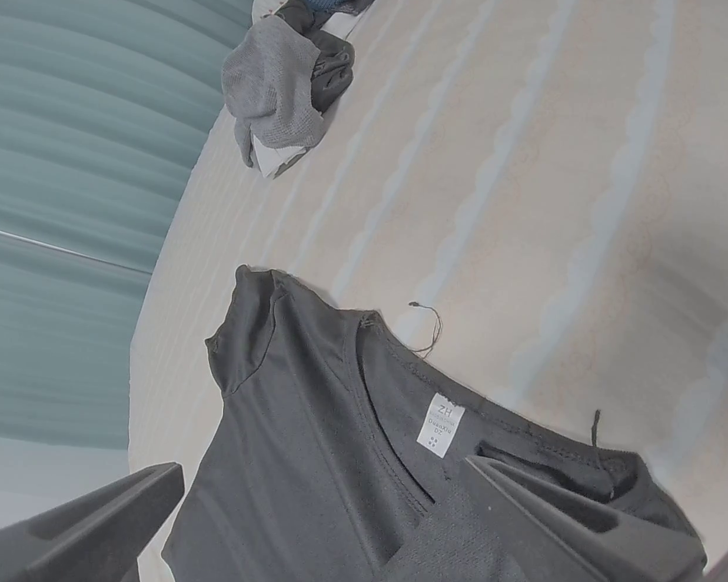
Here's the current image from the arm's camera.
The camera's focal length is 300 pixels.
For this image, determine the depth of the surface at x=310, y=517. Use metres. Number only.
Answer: 0.198
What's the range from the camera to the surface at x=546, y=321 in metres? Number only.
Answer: 0.144
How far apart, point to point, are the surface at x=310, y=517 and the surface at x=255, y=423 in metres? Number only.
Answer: 0.115
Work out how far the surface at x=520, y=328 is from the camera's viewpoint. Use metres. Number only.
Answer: 0.152
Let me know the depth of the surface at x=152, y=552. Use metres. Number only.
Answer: 0.461
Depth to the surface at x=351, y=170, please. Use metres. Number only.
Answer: 0.288
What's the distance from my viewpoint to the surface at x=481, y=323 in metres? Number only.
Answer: 0.168
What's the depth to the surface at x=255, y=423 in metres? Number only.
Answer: 0.277
